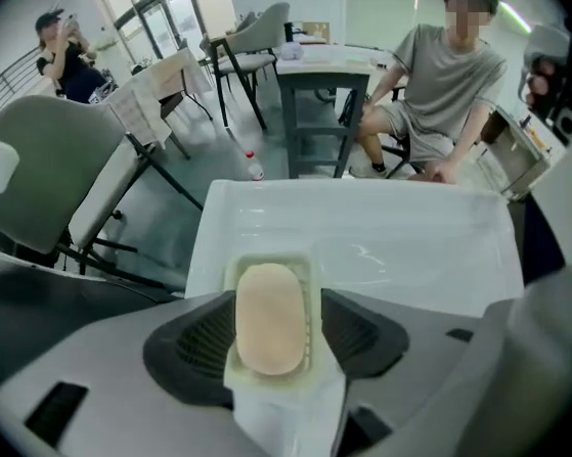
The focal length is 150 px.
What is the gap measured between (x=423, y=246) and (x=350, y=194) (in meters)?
0.10

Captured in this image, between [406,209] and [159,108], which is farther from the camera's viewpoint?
[159,108]

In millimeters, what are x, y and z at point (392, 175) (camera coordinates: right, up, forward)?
(829, 400, 1030)

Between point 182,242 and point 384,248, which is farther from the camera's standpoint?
point 182,242

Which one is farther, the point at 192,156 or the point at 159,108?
the point at 192,156

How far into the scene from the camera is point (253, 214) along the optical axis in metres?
0.17

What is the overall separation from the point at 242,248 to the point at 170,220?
88.8 centimetres

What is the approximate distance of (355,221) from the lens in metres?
0.16

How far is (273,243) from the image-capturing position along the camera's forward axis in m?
0.15

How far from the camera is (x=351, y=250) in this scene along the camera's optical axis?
150 millimetres

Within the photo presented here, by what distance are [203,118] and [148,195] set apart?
0.91m

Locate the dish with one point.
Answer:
[309, 266]

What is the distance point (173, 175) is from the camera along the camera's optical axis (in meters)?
0.91

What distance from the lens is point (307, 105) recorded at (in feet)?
2.72

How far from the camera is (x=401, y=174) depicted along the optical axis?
1.05m

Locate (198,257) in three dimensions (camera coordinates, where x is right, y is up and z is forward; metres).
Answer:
(-0.087, -0.030, 0.140)

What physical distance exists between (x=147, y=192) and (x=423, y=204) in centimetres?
140.1

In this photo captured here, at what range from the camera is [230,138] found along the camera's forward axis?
3.252 ft
